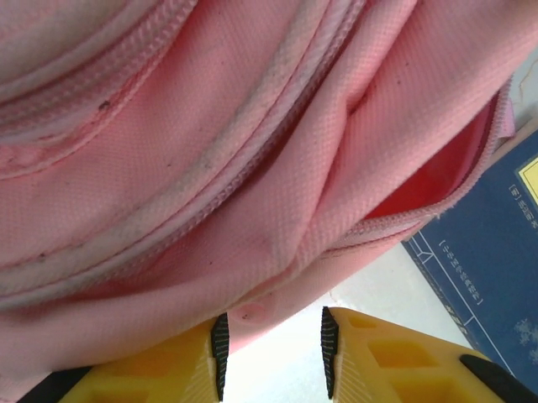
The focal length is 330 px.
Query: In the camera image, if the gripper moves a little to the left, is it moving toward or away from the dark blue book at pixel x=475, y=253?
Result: away from
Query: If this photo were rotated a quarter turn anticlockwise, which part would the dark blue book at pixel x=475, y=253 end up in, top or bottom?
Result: top
